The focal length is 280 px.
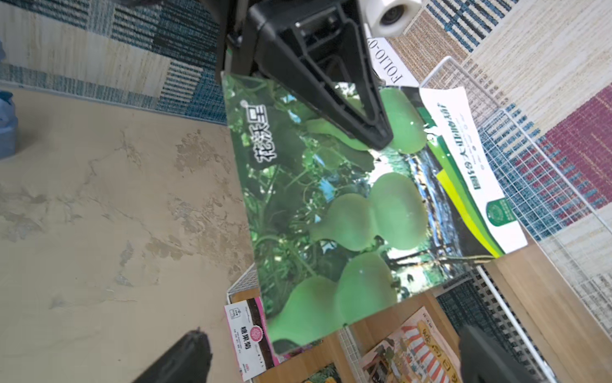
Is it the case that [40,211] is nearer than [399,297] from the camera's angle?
No

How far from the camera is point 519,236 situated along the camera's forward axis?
16.7cm

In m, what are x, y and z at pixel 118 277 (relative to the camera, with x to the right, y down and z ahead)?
(-0.279, 0.120, 0.452)

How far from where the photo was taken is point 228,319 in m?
0.486

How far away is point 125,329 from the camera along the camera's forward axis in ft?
1.377

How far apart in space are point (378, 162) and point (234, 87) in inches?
3.07

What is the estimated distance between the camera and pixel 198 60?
0.689 meters

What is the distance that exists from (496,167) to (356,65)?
0.474m

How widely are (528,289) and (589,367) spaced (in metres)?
0.068

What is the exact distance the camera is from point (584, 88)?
38.8cm

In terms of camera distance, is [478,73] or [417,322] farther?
[478,73]

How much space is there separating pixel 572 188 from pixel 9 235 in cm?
82.4

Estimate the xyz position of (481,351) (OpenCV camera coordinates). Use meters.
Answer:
(0.053, 0.045, 0.078)

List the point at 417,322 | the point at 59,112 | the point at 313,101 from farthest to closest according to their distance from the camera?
1. the point at 59,112
2. the point at 417,322
3. the point at 313,101

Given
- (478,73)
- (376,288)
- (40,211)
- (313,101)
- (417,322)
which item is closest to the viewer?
(376,288)

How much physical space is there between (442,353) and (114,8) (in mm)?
773

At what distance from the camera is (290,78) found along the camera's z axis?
0.437 ft

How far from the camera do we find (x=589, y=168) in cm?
38.8

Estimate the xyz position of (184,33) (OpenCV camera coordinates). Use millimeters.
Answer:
(-258, -320, 629)

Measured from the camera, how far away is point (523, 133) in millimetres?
453

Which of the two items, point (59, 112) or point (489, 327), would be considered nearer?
point (489, 327)

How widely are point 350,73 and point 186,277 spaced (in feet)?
1.507

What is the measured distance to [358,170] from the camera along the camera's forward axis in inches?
5.45
